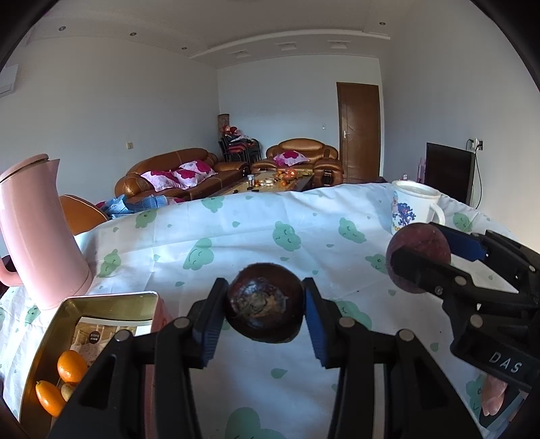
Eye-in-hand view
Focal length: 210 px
To reach the dark brown round fruit located at (265, 300), the gold tin located at (111, 300) would have to move horizontally in the image, toward the right.
Relative to the dark brown round fruit located at (265, 300), the gold tin located at (111, 300) in camera depth is farther.
